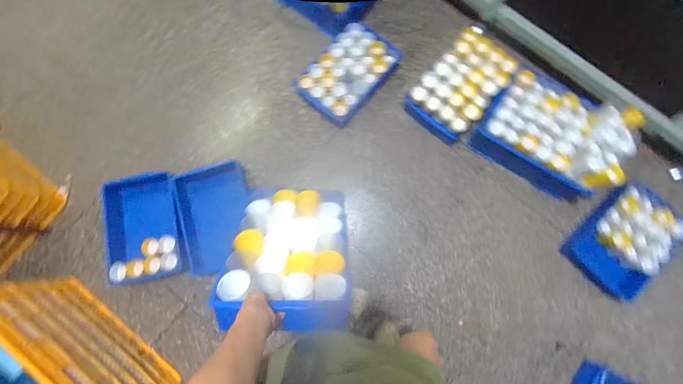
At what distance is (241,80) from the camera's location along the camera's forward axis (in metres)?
1.331

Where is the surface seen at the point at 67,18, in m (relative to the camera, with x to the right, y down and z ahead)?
(-1.243, -0.788, 1.382)

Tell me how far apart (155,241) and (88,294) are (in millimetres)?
356

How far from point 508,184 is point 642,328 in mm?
697

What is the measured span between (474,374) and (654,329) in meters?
0.678

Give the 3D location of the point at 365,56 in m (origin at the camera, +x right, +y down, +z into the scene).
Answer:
(0.098, -0.546, 1.231)

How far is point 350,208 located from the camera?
125.4 centimetres

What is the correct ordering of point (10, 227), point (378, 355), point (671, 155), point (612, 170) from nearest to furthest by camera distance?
point (378, 355)
point (612, 170)
point (10, 227)
point (671, 155)

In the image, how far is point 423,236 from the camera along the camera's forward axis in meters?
1.248

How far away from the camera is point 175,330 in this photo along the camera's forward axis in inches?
47.10

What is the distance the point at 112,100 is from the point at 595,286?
83.35 inches

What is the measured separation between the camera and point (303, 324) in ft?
1.996

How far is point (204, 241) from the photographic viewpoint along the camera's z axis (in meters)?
1.218

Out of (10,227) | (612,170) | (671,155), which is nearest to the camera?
(612,170)

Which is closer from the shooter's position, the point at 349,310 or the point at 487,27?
the point at 349,310

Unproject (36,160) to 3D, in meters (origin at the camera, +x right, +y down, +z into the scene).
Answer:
(-1.246, -0.129, 1.244)

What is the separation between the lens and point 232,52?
52.69 inches

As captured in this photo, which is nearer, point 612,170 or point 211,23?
point 612,170

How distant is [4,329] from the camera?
32.46 inches

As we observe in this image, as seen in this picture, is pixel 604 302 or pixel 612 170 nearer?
pixel 612 170

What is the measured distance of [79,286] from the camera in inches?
47.26

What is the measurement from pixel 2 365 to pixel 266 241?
869 mm

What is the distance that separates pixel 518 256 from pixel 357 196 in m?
0.692
